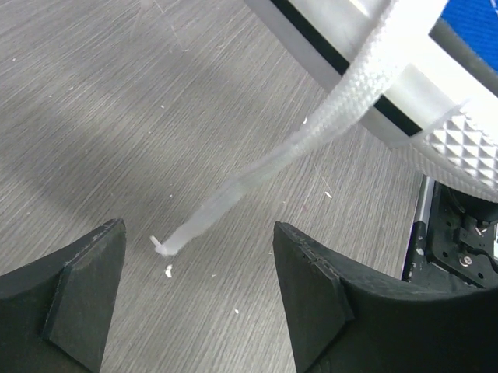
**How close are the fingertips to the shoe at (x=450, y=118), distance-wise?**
10.0 cm.

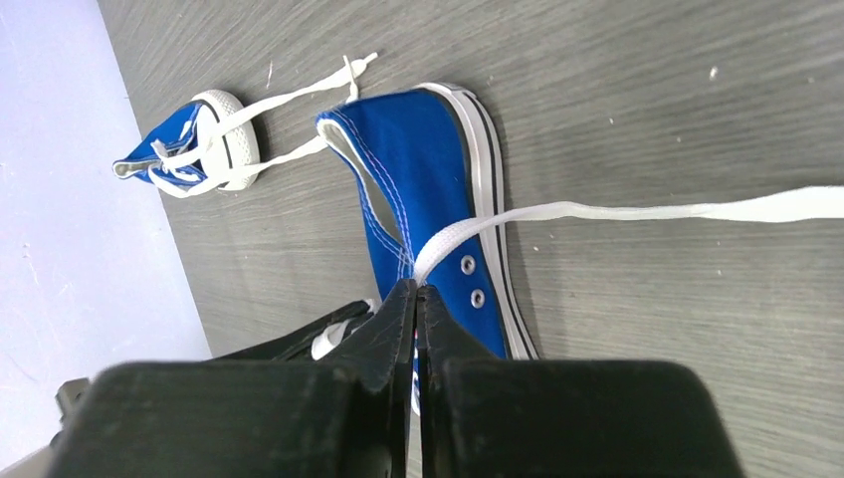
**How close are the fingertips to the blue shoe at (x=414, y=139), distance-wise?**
6.9 cm.

